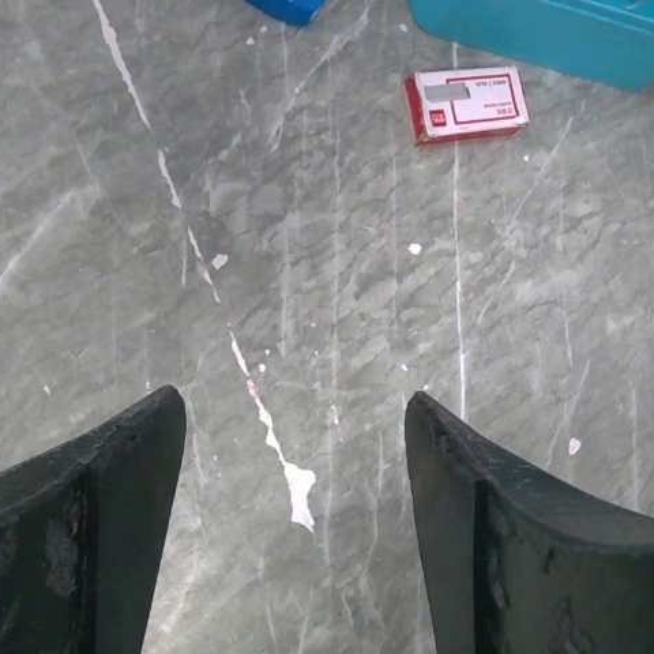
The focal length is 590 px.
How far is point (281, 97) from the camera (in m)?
0.321
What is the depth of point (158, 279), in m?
0.299
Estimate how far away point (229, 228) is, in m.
0.310
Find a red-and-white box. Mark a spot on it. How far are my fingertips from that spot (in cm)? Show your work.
Where the fingertips would meet: pixel (293, 399), depth ≈ 14.9 cm
Red-and-white box: pixel (469, 102), depth ≈ 33.6 cm
Forward = object depth − fingertip depth = 33.6 − 14.9 = 18.7 cm
Right of the fingertips ≈ 9.3 cm
Down from the fingertips ≈ -14.8 cm
Total distance = √(forward² + right² + down²) = √(18.7² + 9.3² + (-14.8)²) = 25.6 cm
